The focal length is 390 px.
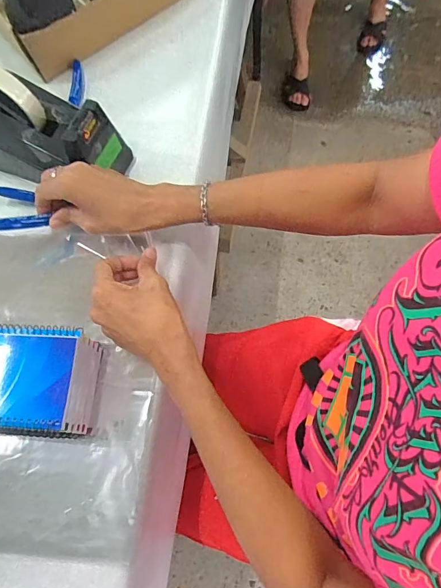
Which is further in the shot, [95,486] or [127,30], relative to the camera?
[127,30]

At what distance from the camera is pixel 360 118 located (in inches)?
56.41

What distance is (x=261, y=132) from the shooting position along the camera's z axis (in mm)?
1463

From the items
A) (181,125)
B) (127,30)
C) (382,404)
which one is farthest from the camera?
(127,30)

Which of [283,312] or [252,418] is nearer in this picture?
[252,418]

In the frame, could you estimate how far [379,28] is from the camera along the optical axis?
1.53 metres

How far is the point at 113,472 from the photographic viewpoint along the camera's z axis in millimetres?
365

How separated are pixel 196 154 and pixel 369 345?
1.080 feet

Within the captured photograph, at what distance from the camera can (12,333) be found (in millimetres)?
366

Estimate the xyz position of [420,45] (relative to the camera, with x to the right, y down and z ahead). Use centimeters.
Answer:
(73.6, -89.4, 149.6)

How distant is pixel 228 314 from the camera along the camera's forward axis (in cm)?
125.8

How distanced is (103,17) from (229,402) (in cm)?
53.6

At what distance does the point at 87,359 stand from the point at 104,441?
8.3cm

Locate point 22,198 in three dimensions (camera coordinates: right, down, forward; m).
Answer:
(-0.230, -0.107, 0.482)

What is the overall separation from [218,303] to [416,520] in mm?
1082

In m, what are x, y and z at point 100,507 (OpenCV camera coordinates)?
(-0.112, 0.204, 0.355)

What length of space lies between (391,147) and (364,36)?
1.455 feet

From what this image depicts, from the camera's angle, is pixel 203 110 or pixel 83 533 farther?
pixel 203 110

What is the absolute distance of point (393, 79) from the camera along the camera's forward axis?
57.74 inches

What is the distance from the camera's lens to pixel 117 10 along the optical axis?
0.54 m

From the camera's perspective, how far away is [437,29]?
1.50 m

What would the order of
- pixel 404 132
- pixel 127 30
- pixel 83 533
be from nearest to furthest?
1. pixel 83 533
2. pixel 127 30
3. pixel 404 132

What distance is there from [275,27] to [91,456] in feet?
5.72
